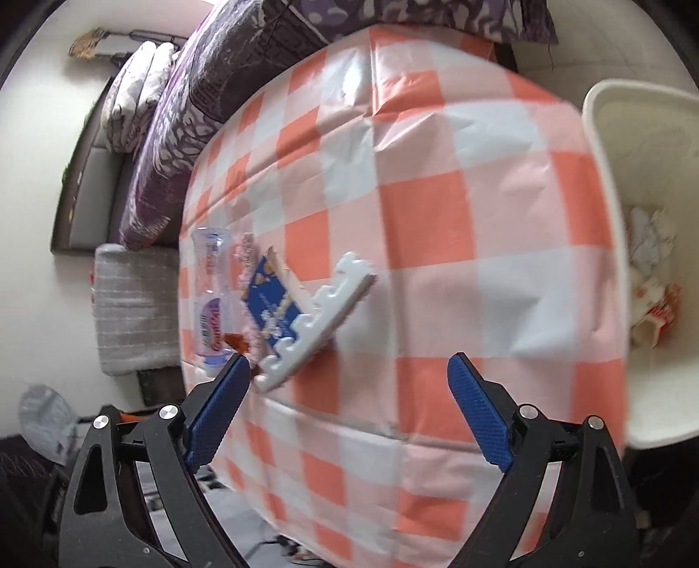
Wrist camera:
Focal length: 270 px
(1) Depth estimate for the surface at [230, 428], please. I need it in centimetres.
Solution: 33.5
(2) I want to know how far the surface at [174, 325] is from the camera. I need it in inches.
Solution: 49.0
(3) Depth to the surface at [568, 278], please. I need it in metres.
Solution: 0.099
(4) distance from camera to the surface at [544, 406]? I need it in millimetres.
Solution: 108
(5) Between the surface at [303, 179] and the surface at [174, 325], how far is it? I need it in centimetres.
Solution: 141.2
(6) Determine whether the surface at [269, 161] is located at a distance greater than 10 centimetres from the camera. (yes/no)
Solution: Yes.
